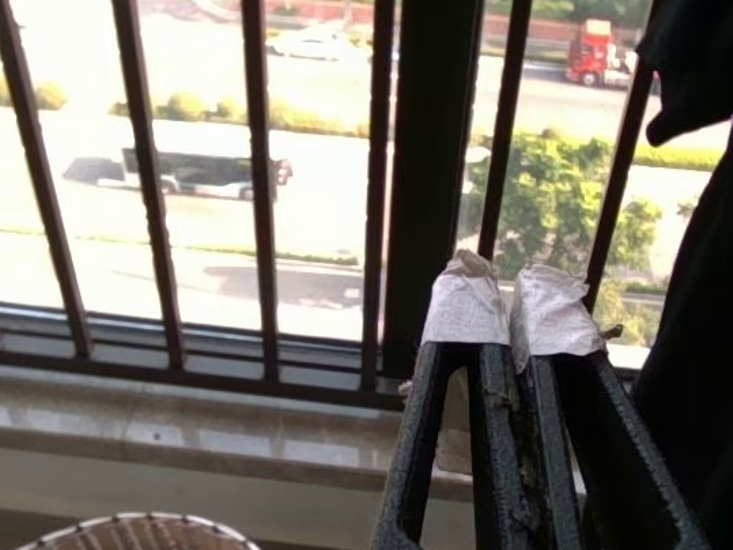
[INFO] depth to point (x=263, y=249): 4.1 feet.
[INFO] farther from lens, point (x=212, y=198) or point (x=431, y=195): Point (x=212, y=198).
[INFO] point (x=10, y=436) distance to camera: 4.4 feet.
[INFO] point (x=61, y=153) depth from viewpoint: 4.0 feet.
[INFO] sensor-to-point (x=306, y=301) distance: 4.4 feet.
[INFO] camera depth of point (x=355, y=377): 4.3 feet.
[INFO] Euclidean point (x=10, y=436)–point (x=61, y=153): 1.4 feet.
